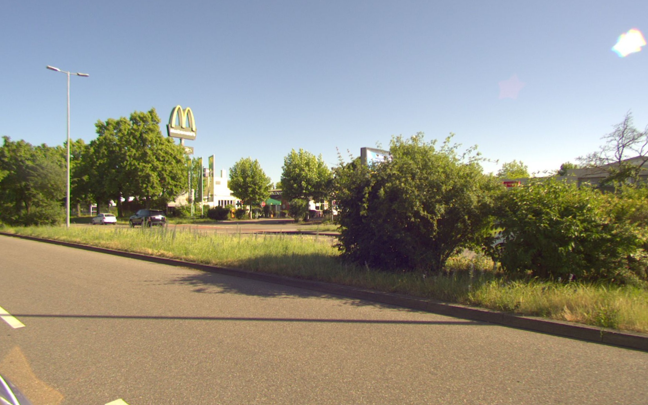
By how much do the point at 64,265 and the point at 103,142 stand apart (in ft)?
202

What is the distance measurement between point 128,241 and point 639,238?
46.1ft

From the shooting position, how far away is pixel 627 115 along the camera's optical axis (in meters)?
20.6

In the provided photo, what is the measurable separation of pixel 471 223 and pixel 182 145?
71.0m

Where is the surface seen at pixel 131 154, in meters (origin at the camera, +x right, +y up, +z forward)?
(-27.28, 6.62, 55.12)

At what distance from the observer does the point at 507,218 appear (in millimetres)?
7021

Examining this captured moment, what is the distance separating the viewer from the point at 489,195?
6.53m

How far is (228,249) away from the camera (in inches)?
413

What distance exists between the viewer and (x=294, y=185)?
139 ft

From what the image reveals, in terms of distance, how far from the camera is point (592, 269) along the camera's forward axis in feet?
18.5

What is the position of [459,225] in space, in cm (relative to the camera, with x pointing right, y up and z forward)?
(219, -37, 636)

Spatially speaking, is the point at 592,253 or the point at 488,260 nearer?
the point at 592,253

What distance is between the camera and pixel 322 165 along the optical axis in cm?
4481

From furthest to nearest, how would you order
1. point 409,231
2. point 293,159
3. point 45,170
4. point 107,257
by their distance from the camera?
1. point 293,159
2. point 45,170
3. point 107,257
4. point 409,231

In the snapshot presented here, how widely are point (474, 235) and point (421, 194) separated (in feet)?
5.16

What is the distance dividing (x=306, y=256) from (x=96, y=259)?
6.97 m

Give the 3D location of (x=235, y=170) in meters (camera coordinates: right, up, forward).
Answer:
(-11.55, 4.11, 51.16)

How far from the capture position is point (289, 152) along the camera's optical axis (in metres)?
45.0

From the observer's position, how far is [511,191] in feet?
20.5

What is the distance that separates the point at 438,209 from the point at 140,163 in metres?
57.0

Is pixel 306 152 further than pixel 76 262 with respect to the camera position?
Yes

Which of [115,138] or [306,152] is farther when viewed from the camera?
[115,138]

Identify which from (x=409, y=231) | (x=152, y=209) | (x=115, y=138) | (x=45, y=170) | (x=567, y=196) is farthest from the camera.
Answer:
(x=152, y=209)
